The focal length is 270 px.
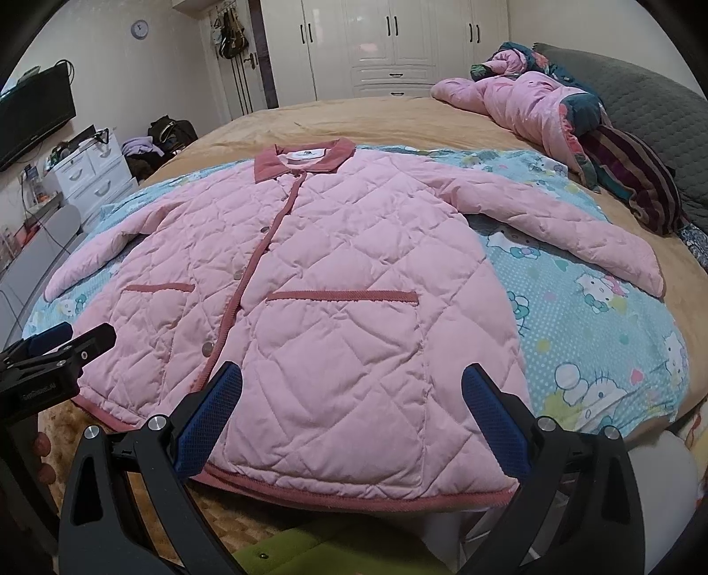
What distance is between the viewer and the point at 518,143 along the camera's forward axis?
69.9 cm

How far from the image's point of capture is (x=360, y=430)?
16.2 centimetres

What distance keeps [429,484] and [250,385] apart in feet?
0.49

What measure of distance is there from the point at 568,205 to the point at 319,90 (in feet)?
8.54

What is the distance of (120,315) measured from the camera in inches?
10.02

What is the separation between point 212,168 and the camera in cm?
66.0

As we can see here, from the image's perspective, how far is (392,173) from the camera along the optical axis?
0.45 m

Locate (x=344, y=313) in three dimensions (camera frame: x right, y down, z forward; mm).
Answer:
(-7, 19, 230)

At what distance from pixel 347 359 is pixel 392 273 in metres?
0.10

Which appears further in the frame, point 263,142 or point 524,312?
point 263,142

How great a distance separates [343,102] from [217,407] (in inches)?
67.28

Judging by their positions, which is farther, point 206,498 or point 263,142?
point 263,142

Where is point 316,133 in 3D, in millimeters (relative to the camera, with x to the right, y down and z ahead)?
(-116, -511, 776)

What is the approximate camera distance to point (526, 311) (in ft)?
0.81

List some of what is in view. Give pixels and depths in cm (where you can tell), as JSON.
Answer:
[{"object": "crumpled pink garment", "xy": [522, 105], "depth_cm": 62.3}, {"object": "striped cloth", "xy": [637, 176]}]

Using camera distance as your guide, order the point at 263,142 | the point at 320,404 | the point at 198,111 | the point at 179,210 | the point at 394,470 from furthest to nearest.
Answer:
the point at 198,111
the point at 263,142
the point at 179,210
the point at 320,404
the point at 394,470

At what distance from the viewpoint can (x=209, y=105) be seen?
238.9 cm

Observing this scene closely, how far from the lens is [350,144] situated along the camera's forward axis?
54.9 cm
